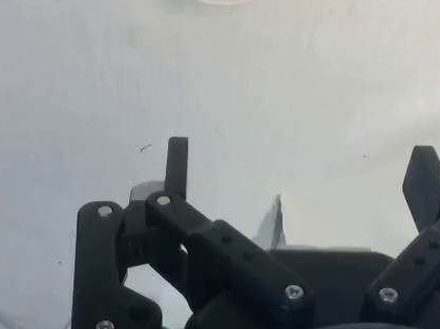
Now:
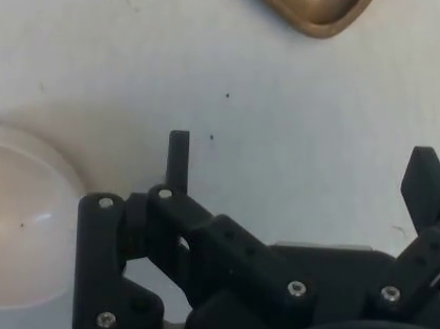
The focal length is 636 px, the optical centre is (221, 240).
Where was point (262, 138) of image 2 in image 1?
out of view
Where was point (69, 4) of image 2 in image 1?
out of view
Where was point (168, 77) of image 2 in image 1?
out of view
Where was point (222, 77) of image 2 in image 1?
out of view
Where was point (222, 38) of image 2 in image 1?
out of view
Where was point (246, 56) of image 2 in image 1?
out of view
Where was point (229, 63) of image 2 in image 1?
out of view
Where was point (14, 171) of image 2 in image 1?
out of view
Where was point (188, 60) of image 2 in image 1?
out of view
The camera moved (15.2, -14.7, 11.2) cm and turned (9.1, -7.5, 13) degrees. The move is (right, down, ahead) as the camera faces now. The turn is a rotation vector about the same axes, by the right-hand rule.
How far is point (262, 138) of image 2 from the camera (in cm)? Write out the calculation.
Same point in image 1: out of view, so can't triangulate
Estimated depth ~ 39.9 cm
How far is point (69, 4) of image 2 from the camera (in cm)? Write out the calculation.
Same point in image 1: out of view, so can't triangulate
Estimated depth ~ 34.8 cm
